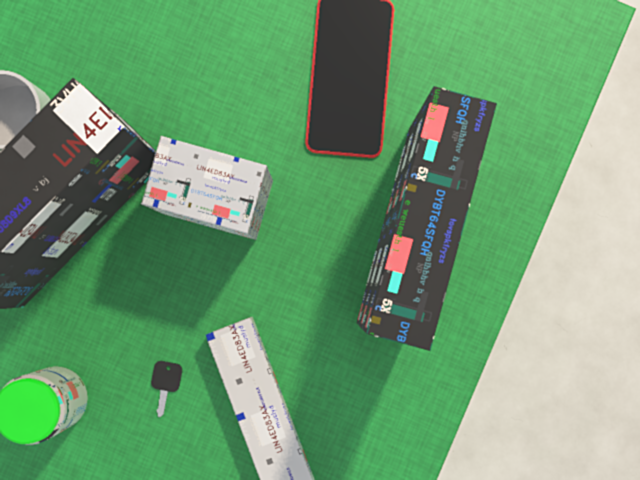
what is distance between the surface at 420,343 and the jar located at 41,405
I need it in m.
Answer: They're about 0.35 meters apart.
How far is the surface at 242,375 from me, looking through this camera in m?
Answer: It's 1.25 meters away.
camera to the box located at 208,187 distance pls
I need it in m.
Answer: Maybe 1.13 meters.
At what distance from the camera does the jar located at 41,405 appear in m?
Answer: About 1.15 meters from the camera.
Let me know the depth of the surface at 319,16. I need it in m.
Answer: It's roughly 1.30 meters from the lens.
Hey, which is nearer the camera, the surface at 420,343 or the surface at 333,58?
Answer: The surface at 420,343 is in front.
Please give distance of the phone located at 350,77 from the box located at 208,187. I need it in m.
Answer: That's roughly 0.23 meters.
